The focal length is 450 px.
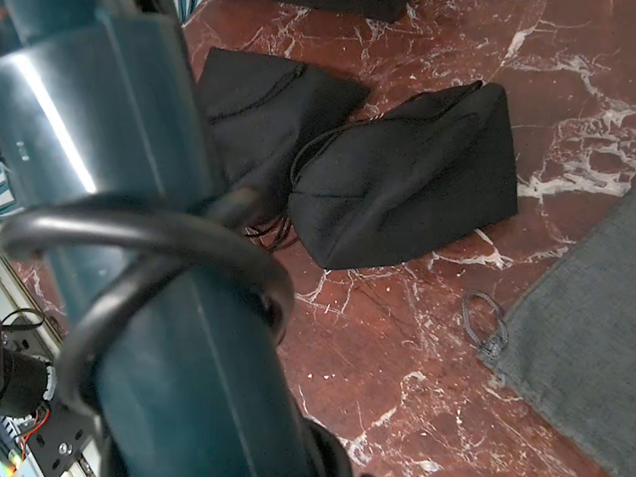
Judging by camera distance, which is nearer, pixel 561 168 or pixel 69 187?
pixel 69 187

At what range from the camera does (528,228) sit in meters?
0.423

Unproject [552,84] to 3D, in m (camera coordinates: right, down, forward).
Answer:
(0.220, -0.139, 0.475)

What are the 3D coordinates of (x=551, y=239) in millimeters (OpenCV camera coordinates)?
(193, 1, 415)

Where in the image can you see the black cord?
[148,243]

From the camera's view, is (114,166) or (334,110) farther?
(334,110)

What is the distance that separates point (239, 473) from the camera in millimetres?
71

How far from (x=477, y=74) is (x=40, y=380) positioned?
558 millimetres

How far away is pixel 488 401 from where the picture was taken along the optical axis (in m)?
0.374

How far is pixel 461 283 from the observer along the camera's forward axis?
417 millimetres

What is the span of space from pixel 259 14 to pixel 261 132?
0.949 feet

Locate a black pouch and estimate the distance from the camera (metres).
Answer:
(403, 181), 0.355 metres

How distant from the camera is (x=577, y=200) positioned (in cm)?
42.4

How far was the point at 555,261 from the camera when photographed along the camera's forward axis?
1.319 feet

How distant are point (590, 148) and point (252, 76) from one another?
32.8cm

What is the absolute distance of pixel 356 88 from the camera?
50.4cm

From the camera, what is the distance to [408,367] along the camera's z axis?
1.305ft

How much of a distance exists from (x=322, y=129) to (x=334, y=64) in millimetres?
138
